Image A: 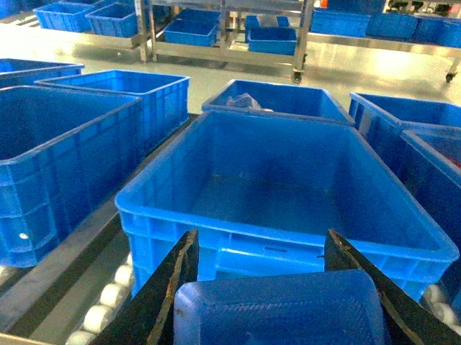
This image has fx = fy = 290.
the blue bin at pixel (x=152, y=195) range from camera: 0.352 meters
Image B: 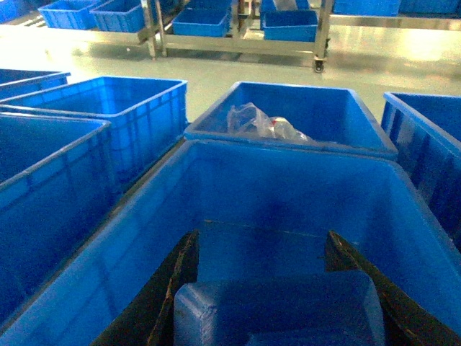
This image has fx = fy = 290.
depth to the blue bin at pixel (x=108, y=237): 0.264 meters
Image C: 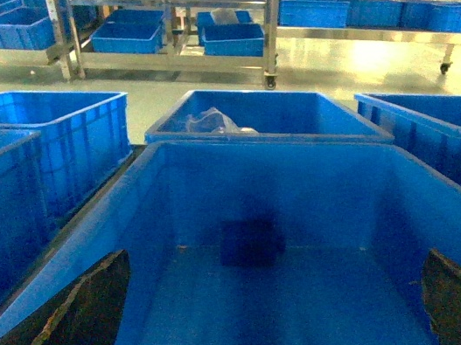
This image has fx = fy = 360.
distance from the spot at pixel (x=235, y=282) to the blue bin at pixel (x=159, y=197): 0.143 meters
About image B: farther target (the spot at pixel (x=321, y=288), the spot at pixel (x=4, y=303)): the spot at pixel (x=4, y=303)
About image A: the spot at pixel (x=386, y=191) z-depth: 0.389 meters
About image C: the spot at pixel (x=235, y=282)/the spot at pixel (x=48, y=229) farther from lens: the spot at pixel (x=48, y=229)
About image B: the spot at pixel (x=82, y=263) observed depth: 0.236 meters
